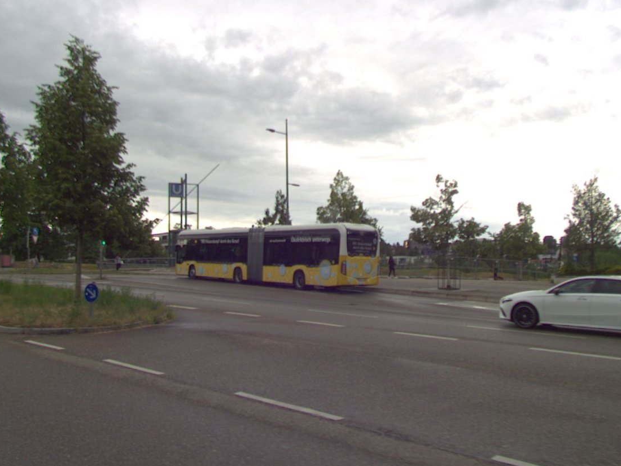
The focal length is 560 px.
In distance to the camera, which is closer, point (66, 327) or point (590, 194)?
point (66, 327)

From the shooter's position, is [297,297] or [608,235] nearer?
[297,297]

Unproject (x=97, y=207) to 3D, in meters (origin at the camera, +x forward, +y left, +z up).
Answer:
(14.57, 5.52, 0.64)

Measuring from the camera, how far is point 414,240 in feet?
92.4

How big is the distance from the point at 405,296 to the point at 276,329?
49.3 ft

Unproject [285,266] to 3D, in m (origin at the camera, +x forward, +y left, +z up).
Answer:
(30.24, 1.33, -1.77)

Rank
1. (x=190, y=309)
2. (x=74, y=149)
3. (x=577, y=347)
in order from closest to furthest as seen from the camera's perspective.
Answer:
(x=577, y=347) → (x=74, y=149) → (x=190, y=309)

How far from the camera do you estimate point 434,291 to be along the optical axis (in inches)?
1077

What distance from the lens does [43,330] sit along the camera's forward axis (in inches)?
441

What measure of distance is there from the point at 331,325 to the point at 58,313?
6.93 metres

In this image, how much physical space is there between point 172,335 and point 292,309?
345 inches

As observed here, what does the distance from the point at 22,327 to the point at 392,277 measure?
105 ft

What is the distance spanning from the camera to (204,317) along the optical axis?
16.0 metres

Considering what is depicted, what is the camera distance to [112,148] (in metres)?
14.7

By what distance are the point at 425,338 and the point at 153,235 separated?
8231 mm

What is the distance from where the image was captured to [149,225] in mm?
15977

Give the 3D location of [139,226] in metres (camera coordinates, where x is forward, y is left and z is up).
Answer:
(15.72, 4.80, 0.16)

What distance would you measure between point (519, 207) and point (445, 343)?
115 ft

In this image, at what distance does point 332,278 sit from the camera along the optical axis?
2712 cm

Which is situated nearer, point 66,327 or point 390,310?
point 66,327

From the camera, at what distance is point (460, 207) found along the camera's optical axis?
28.3 m

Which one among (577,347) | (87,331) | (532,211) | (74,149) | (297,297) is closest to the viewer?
(577,347)

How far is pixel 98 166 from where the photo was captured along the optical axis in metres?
14.8
